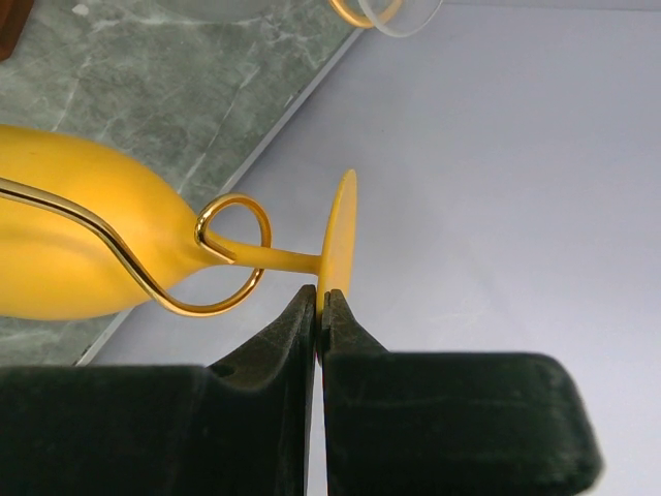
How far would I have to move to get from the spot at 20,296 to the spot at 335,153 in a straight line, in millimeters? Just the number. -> 372
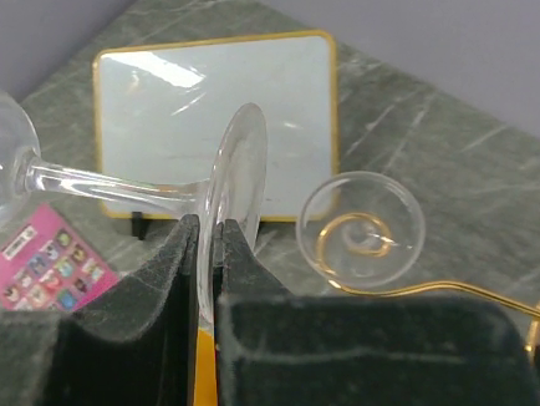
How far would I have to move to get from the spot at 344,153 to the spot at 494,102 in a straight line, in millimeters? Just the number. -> 181
